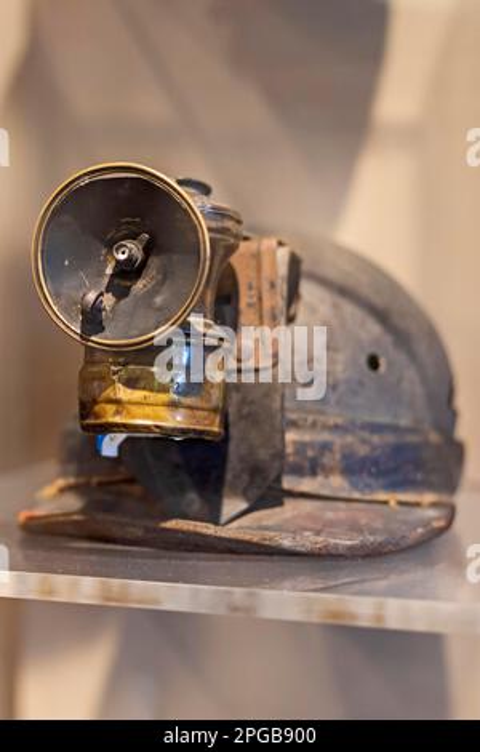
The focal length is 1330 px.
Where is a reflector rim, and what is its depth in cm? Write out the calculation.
Position in the image: (39, 250)
Endpoints: (111, 349), (125, 162)
Apparent span = √((125 − 111)² + (349 − 162)²) = 188 px
Real span ≈ 7.3 cm
Distance from the camera = focal length × real span / apparent span = 1330 × 7.3 / 188 = 51.6 cm
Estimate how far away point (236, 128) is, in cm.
78.0
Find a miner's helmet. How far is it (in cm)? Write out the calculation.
Position in the image: (272, 432)
Endpoints: (42, 215), (445, 528)
Apparent span = √((445 − 42)² + (528 − 215)²) = 510 px
Real span ≈ 22.5 cm
Distance from the camera = focal length × real span / apparent span = 1330 × 22.5 / 510 = 58.7 cm
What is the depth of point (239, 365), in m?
0.576
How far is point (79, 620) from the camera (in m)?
0.724
